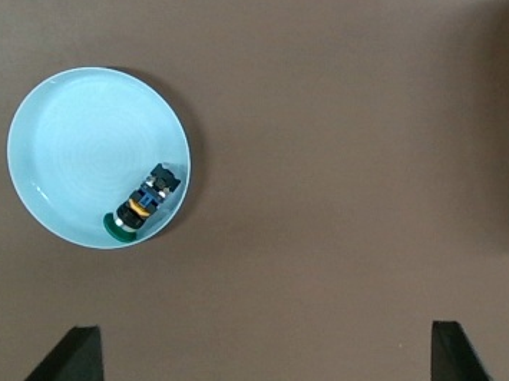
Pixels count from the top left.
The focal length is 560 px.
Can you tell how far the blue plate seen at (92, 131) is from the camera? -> roughly 56.5cm
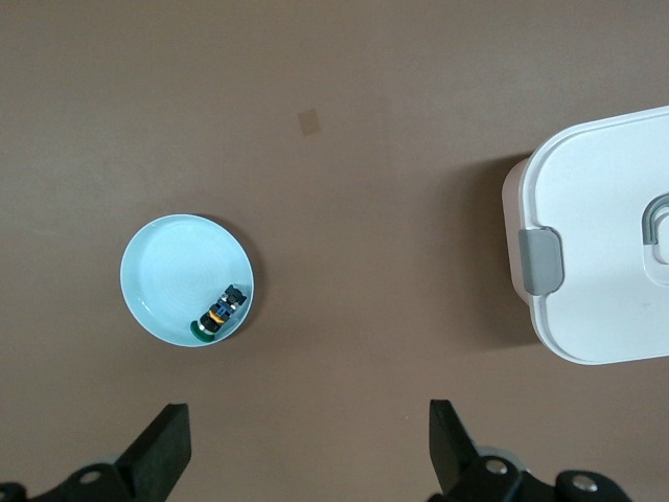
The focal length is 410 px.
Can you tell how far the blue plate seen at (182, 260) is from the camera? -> roughly 56.5cm
